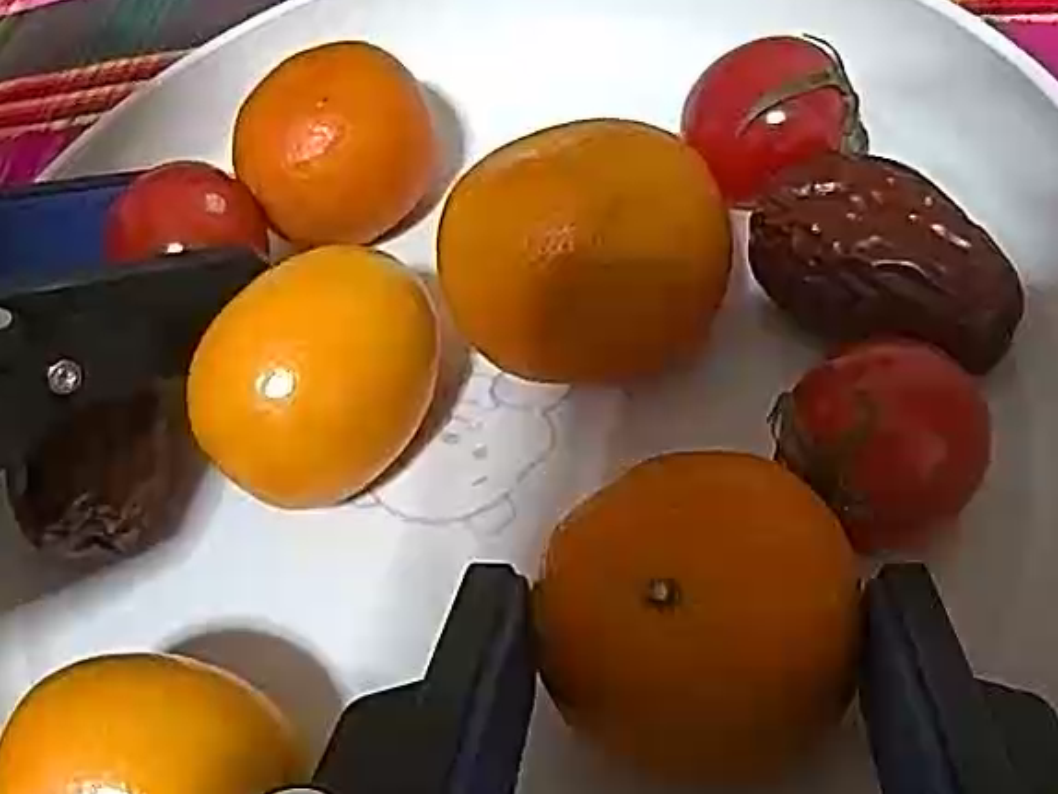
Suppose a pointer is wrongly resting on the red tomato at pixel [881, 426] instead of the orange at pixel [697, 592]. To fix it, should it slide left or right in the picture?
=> left
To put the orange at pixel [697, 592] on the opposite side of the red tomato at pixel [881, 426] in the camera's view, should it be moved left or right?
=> right
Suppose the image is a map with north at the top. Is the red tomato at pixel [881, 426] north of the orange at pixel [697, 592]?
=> yes
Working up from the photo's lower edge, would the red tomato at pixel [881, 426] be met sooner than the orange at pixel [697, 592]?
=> no
